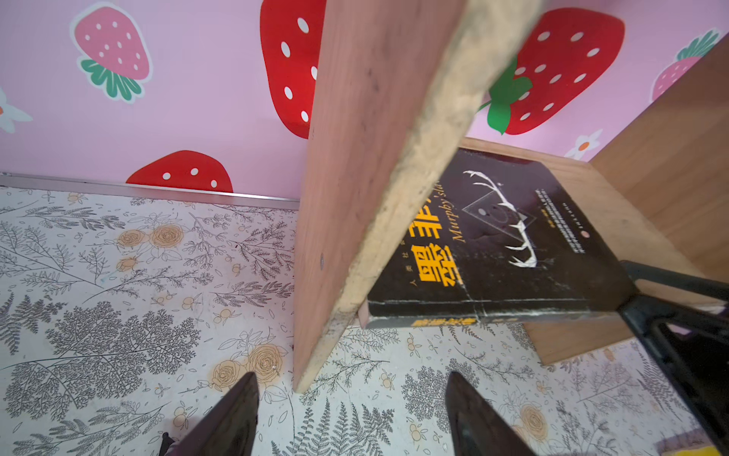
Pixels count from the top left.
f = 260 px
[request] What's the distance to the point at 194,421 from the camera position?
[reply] 257 mm
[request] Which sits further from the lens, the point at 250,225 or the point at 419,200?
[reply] the point at 250,225
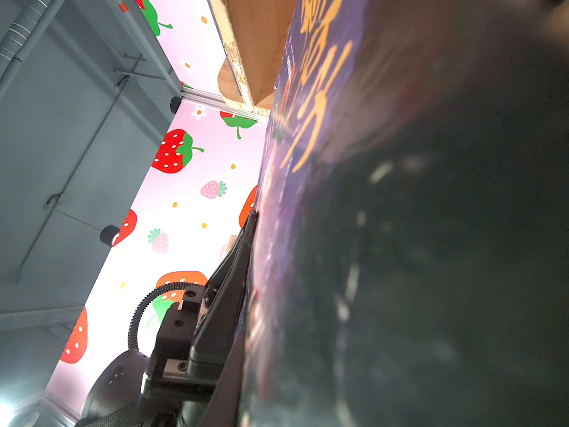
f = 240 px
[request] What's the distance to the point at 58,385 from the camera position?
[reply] 693 mm
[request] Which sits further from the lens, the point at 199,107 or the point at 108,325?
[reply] the point at 199,107
